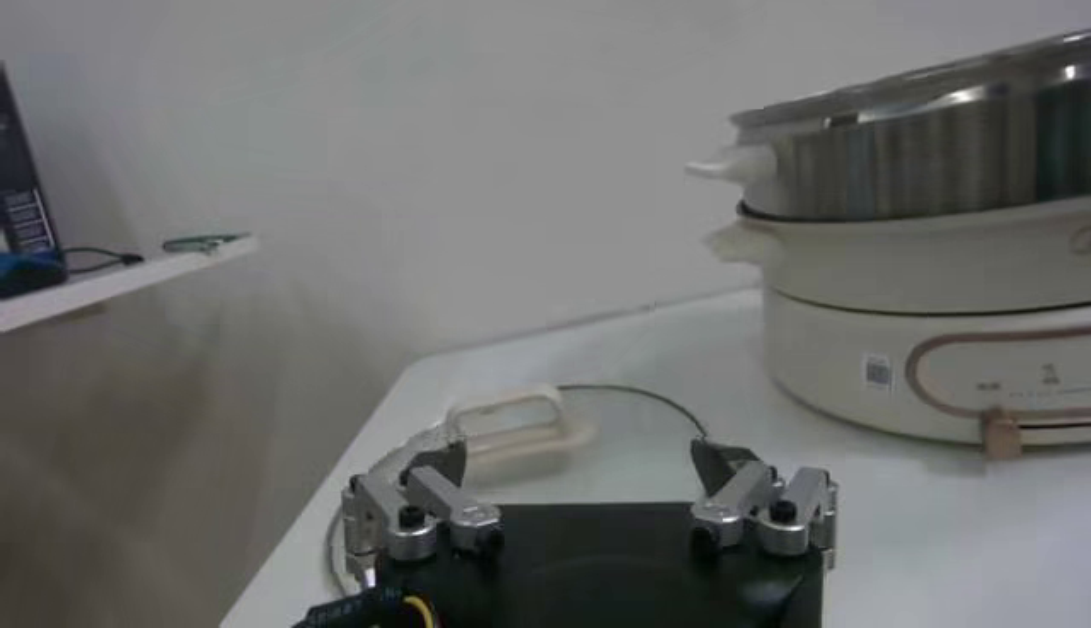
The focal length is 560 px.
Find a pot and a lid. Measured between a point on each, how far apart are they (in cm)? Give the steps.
Pot: pixel (957, 139), depth ≈ 27.9 cm
Lid: pixel (1050, 62), depth ≈ 25.5 cm
Difference across the image ≈ 3.7 cm
Depth difference = 27.9 − 25.5 = 2.4 cm
Total distance = √(difference across the image² + depth difference²) = √(3.7² + 2.4²) = 4.4 cm
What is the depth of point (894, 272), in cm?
32.3
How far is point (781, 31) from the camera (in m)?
0.639
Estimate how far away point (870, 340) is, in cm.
34.4
